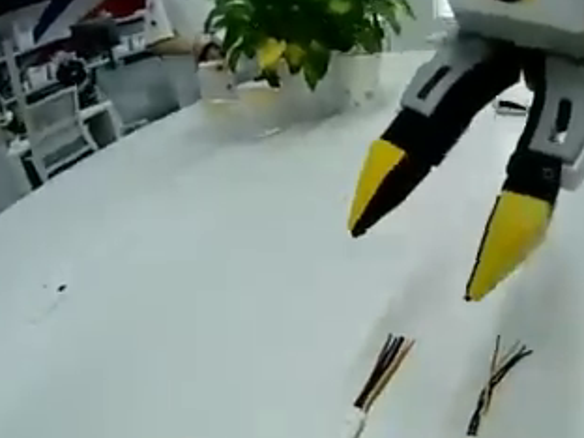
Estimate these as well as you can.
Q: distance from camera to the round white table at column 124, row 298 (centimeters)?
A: Roughly 33.9 centimeters
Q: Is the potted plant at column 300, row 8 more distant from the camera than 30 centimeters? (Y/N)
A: Y
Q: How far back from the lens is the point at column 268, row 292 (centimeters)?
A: Roughly 30.4 centimeters
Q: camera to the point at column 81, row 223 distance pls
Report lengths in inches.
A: Roughly 21.4 inches
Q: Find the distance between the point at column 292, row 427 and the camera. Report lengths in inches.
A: Roughly 7.6 inches
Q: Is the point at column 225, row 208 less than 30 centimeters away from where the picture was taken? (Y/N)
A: N
